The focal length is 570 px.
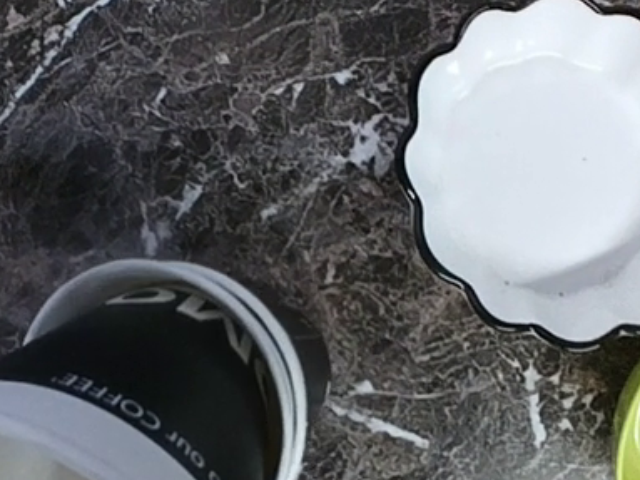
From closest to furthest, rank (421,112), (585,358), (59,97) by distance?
(421,112)
(585,358)
(59,97)

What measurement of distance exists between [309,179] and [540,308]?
11.8 cm

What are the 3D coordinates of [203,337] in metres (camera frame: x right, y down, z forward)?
(-0.029, 0.024, 0.137)

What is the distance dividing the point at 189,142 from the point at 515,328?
0.174 meters

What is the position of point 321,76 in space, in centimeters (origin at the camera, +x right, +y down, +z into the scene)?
(0.2, -7.8, 26.6)

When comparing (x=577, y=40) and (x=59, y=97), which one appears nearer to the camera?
(x=577, y=40)

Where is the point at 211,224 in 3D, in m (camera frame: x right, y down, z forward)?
(-0.052, -0.007, 0.274)

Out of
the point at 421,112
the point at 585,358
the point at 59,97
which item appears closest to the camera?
the point at 421,112

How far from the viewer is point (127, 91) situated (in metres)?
0.282

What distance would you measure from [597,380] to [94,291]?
0.222 m

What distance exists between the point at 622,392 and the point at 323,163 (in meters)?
0.171

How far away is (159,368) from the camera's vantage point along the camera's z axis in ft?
0.348

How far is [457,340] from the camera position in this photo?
0.256 metres

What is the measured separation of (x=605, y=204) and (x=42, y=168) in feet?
0.939

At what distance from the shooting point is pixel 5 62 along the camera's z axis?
295 millimetres

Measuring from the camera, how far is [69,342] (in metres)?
0.105

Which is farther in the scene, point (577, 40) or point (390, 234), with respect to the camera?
point (390, 234)

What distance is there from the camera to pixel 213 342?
0.455ft

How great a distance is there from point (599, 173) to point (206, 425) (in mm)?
210

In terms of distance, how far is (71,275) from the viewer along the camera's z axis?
287mm

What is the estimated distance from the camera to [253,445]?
120 mm

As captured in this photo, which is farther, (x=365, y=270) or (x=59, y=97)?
(x=59, y=97)

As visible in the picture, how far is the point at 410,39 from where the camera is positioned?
0.853ft
